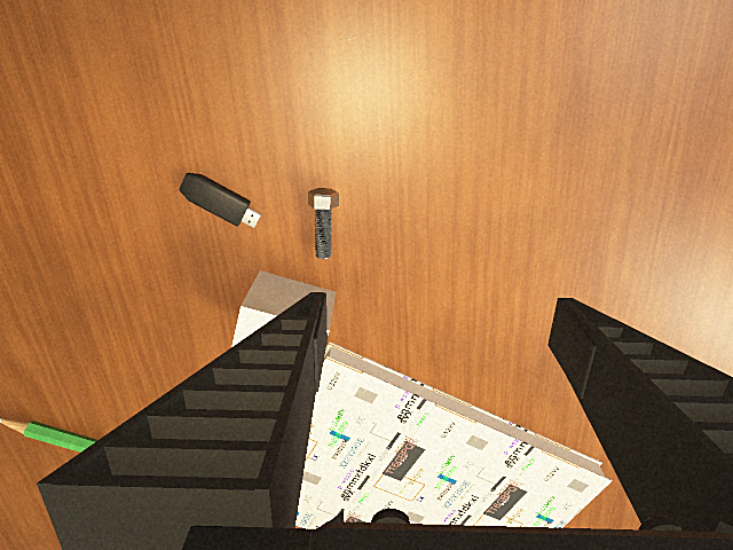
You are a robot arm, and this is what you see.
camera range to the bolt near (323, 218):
0.217m
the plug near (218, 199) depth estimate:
0.219m
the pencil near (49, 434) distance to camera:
0.282m
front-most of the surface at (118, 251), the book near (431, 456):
the surface at (118, 251)
